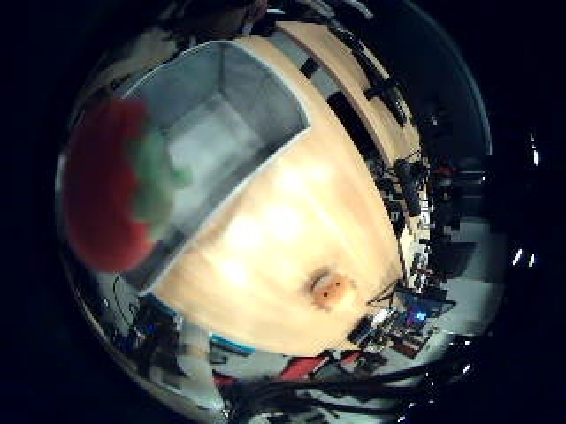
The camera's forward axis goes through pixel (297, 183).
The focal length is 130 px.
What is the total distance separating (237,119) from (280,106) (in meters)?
0.144

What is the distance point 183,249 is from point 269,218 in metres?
0.212

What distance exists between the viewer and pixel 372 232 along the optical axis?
482 mm

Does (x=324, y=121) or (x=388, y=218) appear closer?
(x=324, y=121)

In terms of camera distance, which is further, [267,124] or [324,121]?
[324,121]

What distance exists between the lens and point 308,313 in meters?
0.345

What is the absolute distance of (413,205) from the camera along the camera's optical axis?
0.457m

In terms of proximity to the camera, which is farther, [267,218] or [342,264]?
[342,264]

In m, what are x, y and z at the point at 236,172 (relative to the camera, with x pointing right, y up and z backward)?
(-0.126, 0.043, -0.271)

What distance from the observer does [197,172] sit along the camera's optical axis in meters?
0.236

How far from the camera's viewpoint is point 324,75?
1494 millimetres

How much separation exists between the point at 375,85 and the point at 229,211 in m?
0.614

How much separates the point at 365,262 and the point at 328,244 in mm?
240

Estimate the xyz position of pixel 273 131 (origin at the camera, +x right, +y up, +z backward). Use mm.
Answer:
(-42, 118, -243)

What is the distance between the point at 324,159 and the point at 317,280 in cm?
36.7

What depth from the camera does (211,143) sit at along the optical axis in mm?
249

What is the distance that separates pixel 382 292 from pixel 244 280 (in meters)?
0.896

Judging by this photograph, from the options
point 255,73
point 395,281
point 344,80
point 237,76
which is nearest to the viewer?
point 255,73

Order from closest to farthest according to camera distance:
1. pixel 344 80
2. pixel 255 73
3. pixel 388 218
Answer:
pixel 255 73
pixel 344 80
pixel 388 218

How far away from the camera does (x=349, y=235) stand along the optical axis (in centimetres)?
42.0

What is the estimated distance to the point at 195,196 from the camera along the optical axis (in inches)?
9.18

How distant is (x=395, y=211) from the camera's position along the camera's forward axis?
3.399 feet

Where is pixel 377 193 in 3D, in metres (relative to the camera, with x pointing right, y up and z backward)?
(0.345, -0.005, -0.501)
